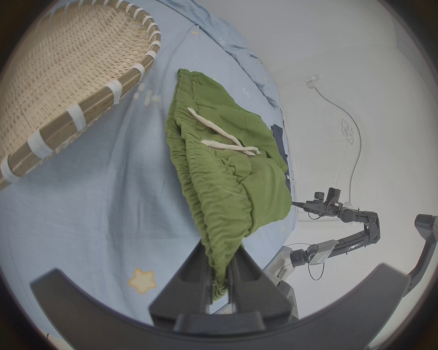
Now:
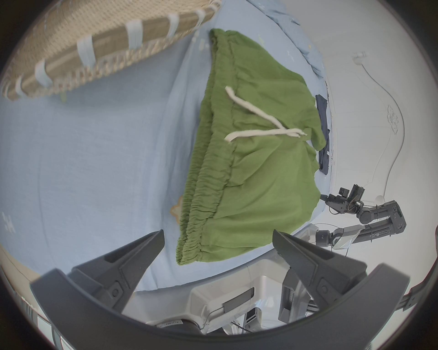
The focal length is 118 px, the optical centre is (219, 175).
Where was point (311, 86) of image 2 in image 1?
[266, 119]
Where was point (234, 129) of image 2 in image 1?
moved
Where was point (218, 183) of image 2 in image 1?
moved
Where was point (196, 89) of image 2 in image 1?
[137, 156]
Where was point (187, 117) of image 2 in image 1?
[129, 190]
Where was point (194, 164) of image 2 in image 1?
moved
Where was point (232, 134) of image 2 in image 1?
moved
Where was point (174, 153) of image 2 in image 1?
[120, 230]
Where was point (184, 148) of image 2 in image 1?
[130, 223]
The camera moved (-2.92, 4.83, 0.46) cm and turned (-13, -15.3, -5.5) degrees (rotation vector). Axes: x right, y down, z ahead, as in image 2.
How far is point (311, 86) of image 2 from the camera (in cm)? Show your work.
Same point in image 1: (266, 119)
Lens distortion: too large to triangulate
Depth ≈ 39.3 cm
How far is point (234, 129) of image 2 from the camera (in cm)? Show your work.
Same point in image 1: it moved, so can't triangulate
Depth ≈ 13.3 cm
